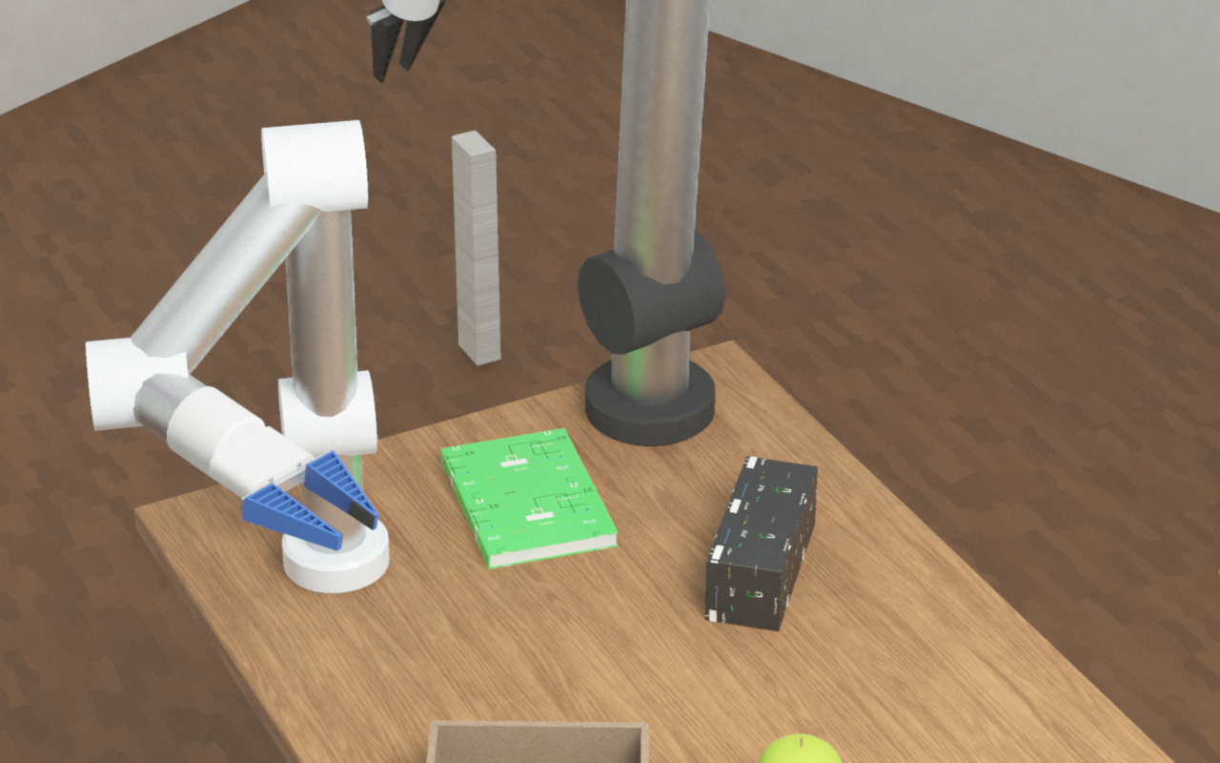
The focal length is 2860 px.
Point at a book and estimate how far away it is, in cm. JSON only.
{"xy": [528, 498], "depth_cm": 293.1}
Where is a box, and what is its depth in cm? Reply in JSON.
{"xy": [761, 544], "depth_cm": 276.9}
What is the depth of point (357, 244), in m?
5.010
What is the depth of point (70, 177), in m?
5.213
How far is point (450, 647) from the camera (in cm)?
275.2
